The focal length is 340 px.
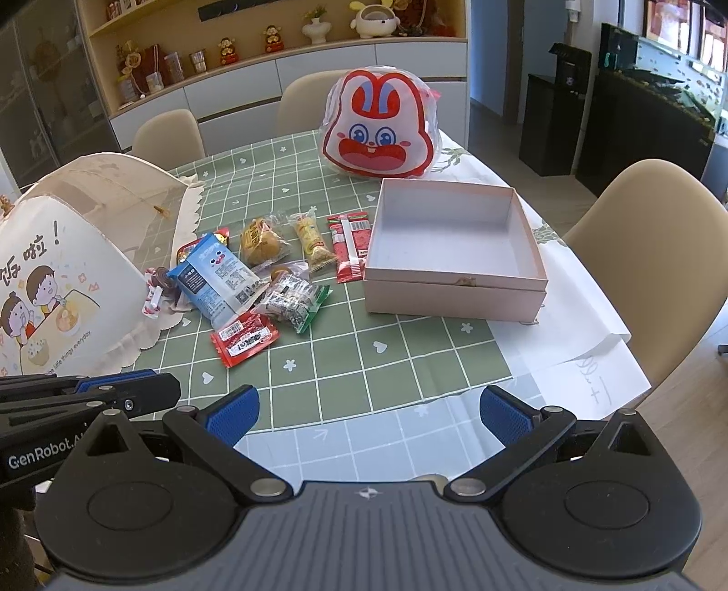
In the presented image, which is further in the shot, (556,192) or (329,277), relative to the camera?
(556,192)

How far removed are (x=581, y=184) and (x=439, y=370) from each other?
7.966 feet

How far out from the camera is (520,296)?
1.103ft

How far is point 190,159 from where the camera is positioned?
39.70 inches

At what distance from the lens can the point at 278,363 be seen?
0.358 meters

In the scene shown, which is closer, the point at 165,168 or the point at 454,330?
the point at 454,330

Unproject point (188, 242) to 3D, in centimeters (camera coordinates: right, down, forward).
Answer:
(-31.2, -11.4, 52.0)

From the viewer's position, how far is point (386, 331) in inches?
14.71

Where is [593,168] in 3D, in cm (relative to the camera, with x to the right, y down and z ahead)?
(157.5, -97.9, 185.2)

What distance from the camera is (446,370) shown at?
336mm

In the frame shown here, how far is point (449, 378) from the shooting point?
12.97 inches

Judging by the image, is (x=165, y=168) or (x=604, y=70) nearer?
(x=165, y=168)

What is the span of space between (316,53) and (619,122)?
5.912 ft

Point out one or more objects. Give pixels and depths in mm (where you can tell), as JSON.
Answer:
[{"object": "flat red sachet", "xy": [245, 338], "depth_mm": 376}, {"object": "long red sachet", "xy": [348, 247], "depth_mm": 457}, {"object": "clear-wrapped golden pastry", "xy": [260, 240]}, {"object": "blue-and-white plastic biscuit packet", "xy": [217, 278], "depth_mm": 412}, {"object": "cream mesh food cover", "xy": [68, 254]}, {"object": "shallow pink cardboard box", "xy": [455, 291], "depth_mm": 345}]

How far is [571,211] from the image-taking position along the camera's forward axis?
1.808 metres

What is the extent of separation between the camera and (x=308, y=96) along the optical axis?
3.188 ft

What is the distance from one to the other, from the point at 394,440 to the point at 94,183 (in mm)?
829

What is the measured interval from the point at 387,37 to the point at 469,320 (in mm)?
1435
